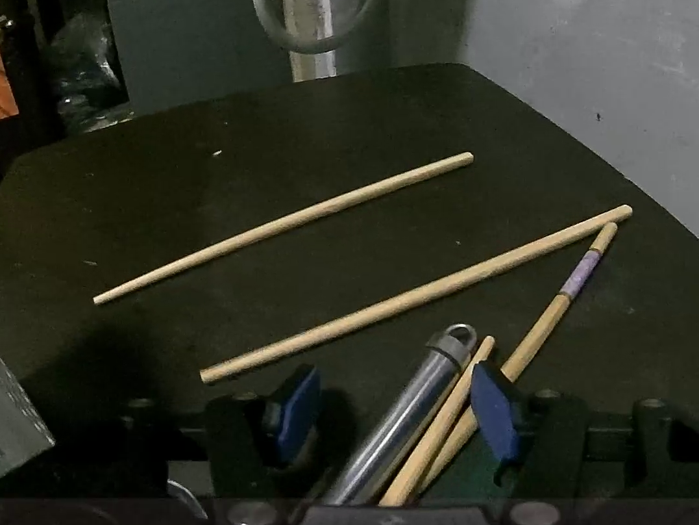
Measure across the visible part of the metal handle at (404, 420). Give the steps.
Real size ≈ 1.4 cm
Opposite edges: (388, 409), (421, 432)
Size in the image = √((421 - 388)² + (432 - 409)²) = 40 px
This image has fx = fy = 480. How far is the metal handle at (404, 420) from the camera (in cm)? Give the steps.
Distance = focal length × real size / size in the image = 480 × 1.4 / 40 = 16.8 cm
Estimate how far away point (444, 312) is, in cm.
21.0
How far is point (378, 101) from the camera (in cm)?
39.4
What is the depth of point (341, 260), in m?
0.239
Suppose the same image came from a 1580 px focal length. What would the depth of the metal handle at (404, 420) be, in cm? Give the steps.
Distance = focal length × real size / size in the image = 1580 × 1.4 / 40 = 55.3 cm
